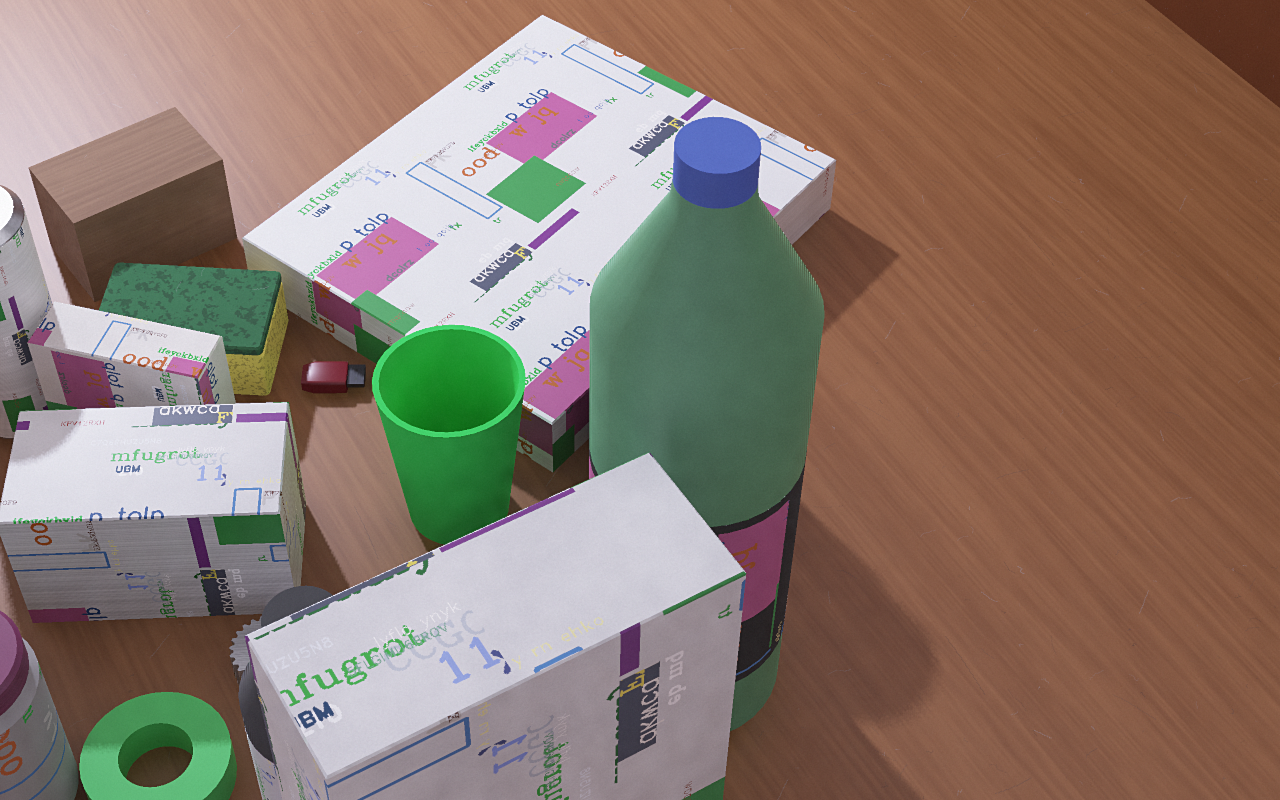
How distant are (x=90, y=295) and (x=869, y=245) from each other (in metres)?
0.431

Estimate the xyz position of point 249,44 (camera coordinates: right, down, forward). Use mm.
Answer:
(-243, -222, 1184)

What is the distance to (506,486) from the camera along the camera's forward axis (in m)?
0.909

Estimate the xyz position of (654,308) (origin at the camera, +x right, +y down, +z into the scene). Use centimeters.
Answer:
(0.5, -3.3, 67.6)

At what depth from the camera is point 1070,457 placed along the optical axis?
0.971 m

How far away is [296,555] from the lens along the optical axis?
89.3 cm

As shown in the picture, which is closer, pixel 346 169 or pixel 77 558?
pixel 77 558

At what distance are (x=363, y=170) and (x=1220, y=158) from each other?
505mm

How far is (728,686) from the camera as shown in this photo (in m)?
0.705

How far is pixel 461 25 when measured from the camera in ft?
3.940

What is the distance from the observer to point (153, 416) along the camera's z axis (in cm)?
87.6

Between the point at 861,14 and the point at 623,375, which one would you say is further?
the point at 861,14

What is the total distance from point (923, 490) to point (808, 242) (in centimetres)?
18.6

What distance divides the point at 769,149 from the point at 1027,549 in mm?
281

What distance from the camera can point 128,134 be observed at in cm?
103.5

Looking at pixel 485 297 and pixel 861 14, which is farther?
pixel 861 14

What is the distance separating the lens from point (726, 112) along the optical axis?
109.0 centimetres
